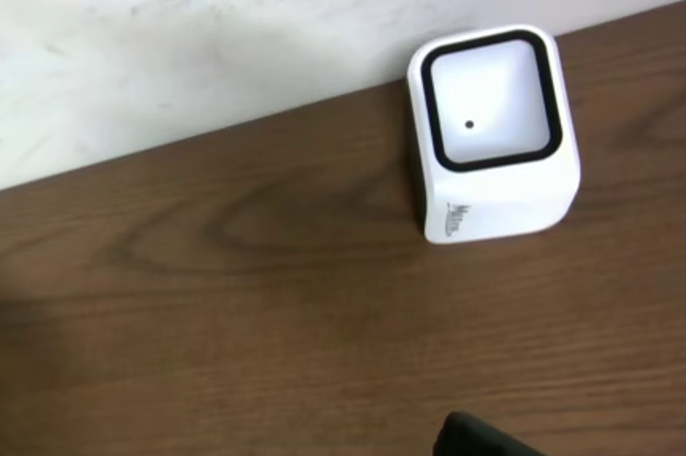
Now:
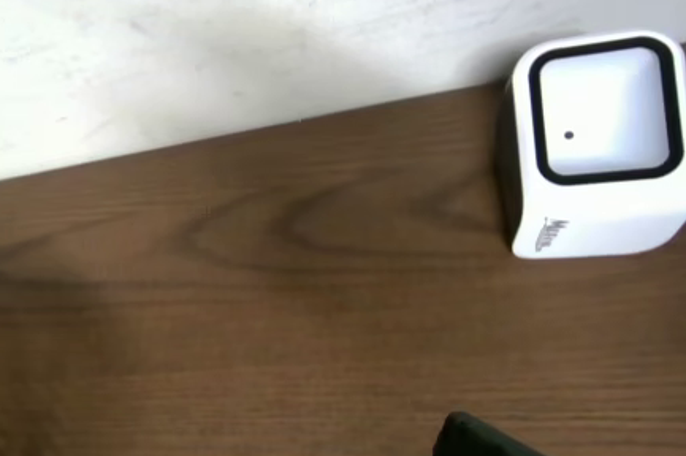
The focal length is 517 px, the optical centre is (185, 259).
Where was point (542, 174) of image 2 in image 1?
[440, 164]
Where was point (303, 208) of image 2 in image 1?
[233, 211]
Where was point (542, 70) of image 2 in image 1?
[432, 66]
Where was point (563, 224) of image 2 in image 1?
[465, 208]
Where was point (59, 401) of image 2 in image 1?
[8, 418]
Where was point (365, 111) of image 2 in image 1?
[287, 114]
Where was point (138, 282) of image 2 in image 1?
[80, 296]
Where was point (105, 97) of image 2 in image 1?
[34, 118]
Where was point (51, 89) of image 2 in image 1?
out of view
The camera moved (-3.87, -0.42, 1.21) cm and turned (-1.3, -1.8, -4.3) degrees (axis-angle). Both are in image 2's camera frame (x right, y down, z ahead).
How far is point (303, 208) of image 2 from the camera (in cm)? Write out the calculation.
Match in image 1: (233, 211)
Lens distortion: small
Corrected for the turn = (233, 211) rotated by (1.3, 1.8, 4.3) degrees = (253, 203)
Parallax in x = 253 - 303 = -50 px
Pixels from centre = 253 - 185 = 68 px
Depth = (focal length * move right - pixels from centre * move ahead) / parallax = (517 * (-3.87) - 68 * 1.21) / (-50) = (-2000.79 - 82.28) / (-50) = -2083.07 / (-50) = 41.7 cm
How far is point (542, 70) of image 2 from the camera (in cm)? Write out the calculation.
Match in image 1: (432, 66)
Lens distortion: small
Corrected for the turn = (432, 66) rotated by (1.3, 1.8, 4.3) degrees = (469, 69)
Parallax in x = 469 - 542 = -73 px
Pixels from centre = 469 - 185 = 284 px
Depth = (focal length * move right - pixels from centre * move ahead) / parallax = (517 * (-3.87) - 284 * 1.21) / (-73) = (-2000.79 - 343.64) / (-73) = -2344.43 / (-73) = 32.1 cm
